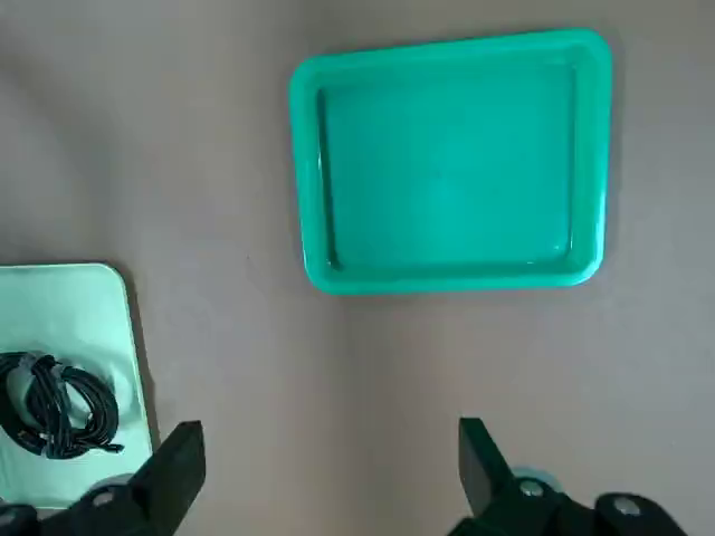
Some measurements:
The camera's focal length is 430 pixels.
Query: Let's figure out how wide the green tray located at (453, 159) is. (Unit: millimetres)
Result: Around 339 mm across.
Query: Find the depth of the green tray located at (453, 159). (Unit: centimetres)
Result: The depth is 49.4 cm.
